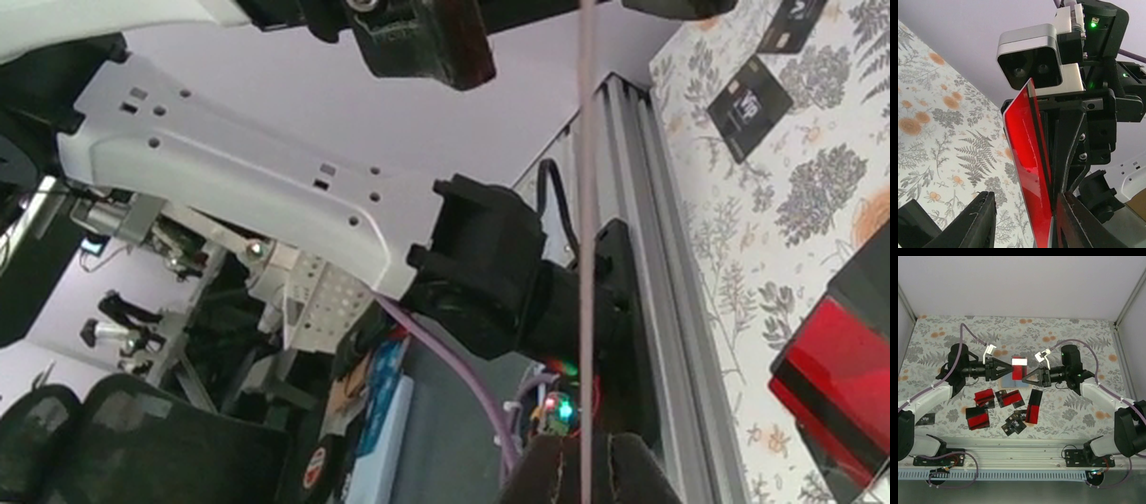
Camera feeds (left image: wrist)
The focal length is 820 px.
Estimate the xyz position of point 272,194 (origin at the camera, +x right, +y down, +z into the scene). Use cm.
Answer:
(-9.0, -3.2, 45.4)

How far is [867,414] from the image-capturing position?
330 millimetres

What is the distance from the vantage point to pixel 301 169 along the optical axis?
464mm

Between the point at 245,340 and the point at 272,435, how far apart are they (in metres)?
1.35

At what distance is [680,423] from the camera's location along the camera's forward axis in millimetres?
432

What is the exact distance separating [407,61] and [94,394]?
2.47m

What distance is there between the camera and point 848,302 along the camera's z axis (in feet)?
1.20

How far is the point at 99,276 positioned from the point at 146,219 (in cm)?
338.6

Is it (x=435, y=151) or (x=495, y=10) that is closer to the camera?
(x=495, y=10)

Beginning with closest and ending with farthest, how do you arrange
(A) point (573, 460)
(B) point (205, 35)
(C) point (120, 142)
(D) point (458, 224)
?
1. (A) point (573, 460)
2. (C) point (120, 142)
3. (D) point (458, 224)
4. (B) point (205, 35)

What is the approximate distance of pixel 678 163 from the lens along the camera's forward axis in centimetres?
57.3

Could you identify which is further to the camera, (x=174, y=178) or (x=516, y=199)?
(x=516, y=199)

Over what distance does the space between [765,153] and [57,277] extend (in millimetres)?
887

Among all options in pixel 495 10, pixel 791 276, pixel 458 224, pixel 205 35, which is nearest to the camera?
pixel 495 10

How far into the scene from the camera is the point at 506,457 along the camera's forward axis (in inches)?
22.88

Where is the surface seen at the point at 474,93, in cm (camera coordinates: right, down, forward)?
(3.0, -15.2, 78.2)

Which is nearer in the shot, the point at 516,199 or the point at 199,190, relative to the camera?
the point at 199,190

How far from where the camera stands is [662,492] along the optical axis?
0.244 ft

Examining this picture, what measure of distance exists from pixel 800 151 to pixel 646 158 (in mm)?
183

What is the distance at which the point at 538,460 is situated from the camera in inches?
3.34

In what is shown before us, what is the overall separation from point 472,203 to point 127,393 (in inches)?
85.46

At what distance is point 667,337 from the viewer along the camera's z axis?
48.4cm

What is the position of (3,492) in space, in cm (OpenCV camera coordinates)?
(-104.5, 56.9, 220.3)
